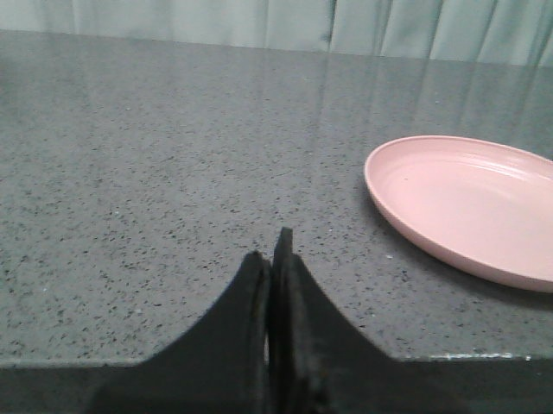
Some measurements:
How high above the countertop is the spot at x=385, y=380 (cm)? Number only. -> 12.7
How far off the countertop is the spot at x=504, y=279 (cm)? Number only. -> 1.7
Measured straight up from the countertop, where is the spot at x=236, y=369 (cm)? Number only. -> 12.6
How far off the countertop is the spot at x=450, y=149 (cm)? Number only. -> 1.7
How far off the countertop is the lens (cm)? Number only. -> 18.2
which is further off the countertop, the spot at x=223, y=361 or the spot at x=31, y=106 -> spot at x=223, y=361
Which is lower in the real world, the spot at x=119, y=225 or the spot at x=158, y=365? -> spot at x=119, y=225
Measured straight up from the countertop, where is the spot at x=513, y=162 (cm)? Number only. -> 1.6
